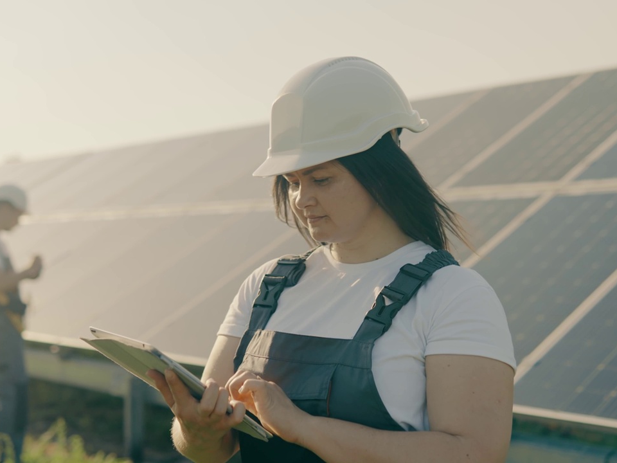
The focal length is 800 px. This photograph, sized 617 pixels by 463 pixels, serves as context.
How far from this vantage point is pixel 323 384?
1.97 m

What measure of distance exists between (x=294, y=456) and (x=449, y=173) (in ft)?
15.4

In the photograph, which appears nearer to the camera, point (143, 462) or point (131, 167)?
point (143, 462)

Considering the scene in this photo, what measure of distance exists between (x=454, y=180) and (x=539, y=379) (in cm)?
279

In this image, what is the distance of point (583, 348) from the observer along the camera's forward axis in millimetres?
3797

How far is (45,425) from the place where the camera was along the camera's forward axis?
25.5ft

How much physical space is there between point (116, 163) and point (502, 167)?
748 centimetres

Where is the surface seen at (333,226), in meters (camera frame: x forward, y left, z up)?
(2.13, -0.07, 0.01)

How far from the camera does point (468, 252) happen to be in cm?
513

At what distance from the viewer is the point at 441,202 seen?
226cm

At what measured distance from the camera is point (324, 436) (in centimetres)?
186

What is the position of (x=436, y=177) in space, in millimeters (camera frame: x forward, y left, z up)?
(6503, -1048, 439)

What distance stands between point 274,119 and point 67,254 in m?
7.00

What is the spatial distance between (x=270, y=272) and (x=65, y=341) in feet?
15.3

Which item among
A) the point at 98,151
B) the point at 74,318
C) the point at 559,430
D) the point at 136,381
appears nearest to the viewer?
the point at 559,430

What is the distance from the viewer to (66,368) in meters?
6.54

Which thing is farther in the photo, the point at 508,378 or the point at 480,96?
the point at 480,96

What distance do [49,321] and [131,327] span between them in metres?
1.26

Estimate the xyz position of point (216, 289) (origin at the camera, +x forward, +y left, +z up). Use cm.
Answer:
(612, 70, -44)

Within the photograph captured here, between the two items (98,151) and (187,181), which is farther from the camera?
(98,151)

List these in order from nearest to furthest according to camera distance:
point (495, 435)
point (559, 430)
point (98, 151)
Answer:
point (495, 435), point (559, 430), point (98, 151)

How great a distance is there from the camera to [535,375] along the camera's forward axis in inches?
147

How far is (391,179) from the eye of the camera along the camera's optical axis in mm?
2135
